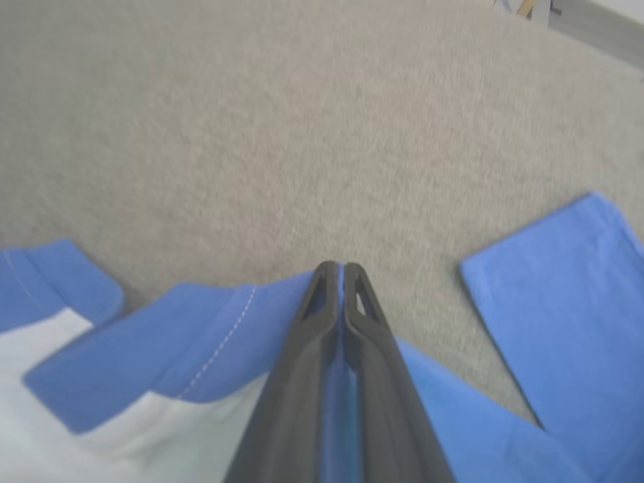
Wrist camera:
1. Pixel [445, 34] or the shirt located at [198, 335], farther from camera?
Pixel [445, 34].
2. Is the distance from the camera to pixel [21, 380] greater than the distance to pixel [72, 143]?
No.
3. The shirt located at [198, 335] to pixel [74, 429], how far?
5.3 cm.
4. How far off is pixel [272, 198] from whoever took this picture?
15.4 cm.
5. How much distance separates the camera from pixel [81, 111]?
15.7 cm.
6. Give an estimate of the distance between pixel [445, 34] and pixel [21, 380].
27.9 cm.
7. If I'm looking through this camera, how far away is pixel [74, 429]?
11.7 cm.
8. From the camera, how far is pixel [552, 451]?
13.2 cm.
